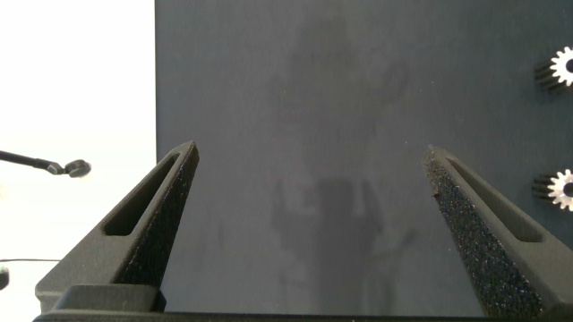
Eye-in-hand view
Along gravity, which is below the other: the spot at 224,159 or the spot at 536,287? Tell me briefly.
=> The spot at 224,159 is lower.
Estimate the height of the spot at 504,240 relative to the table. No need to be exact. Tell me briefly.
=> It's 27 cm up.
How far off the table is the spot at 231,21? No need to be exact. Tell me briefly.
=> It's 0 cm up.
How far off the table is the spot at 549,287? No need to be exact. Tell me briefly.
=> It's 29 cm up.
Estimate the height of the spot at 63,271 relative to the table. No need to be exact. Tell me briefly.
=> Its height is 30 cm.
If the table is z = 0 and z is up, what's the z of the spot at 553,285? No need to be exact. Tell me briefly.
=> It's 28 cm up.
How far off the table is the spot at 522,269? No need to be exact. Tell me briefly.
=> It's 28 cm up.
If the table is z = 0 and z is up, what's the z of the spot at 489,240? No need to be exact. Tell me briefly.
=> It's 27 cm up.
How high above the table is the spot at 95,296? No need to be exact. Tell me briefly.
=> Its height is 31 cm.
